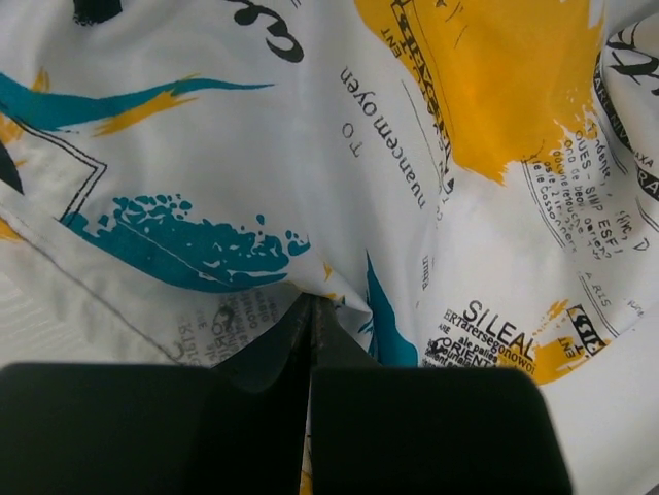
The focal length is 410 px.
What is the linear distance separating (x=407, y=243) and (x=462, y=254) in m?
0.043

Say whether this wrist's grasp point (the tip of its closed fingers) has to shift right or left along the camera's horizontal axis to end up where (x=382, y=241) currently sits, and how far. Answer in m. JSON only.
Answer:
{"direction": "right", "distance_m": 0.024}

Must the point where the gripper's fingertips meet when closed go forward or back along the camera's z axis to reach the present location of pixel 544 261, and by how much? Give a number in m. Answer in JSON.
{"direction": "forward", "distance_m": 0.033}

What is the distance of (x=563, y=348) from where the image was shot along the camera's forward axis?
0.184 m

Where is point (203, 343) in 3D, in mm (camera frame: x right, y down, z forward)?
(-42, 31, 135)

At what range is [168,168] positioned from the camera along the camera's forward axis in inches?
4.56

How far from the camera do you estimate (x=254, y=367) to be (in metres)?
0.079

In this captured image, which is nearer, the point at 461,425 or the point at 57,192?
the point at 461,425

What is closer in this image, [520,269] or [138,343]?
[138,343]

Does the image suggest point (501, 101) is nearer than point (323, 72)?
No

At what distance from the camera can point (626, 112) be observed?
0.171 meters

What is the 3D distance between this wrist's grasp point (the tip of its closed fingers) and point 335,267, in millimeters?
19

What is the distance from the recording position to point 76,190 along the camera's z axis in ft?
0.360

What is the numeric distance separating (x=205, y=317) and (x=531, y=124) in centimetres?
14.9

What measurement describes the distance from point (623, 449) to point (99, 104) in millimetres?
360

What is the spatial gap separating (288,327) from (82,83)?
0.084 metres

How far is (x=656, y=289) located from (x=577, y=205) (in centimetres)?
5.0

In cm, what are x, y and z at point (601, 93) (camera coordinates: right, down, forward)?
(12.0, -6.9, 17.6)

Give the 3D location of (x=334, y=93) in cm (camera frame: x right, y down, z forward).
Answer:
(0.1, -5.0, 12.9)

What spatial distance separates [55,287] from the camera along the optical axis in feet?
0.389

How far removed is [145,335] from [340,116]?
94 mm

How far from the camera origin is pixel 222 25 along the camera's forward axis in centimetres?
11.3

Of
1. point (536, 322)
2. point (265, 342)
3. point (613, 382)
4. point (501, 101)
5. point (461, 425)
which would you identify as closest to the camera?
point (461, 425)

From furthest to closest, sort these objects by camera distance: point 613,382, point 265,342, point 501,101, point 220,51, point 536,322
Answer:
point 613,382, point 536,322, point 501,101, point 220,51, point 265,342

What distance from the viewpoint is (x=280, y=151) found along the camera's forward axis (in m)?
0.128

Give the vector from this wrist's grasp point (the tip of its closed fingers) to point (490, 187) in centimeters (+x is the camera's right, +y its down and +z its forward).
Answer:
(7.4, -4.4, 2.1)

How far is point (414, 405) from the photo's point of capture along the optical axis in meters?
0.032
